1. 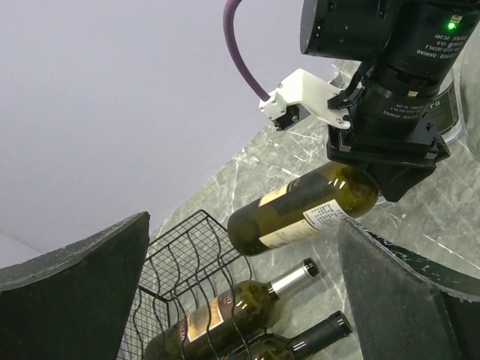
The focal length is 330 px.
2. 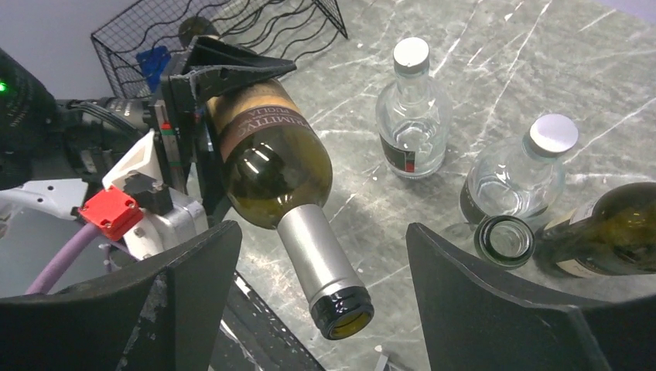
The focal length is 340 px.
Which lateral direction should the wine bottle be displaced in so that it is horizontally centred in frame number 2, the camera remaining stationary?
Left

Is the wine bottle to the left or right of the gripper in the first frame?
Right

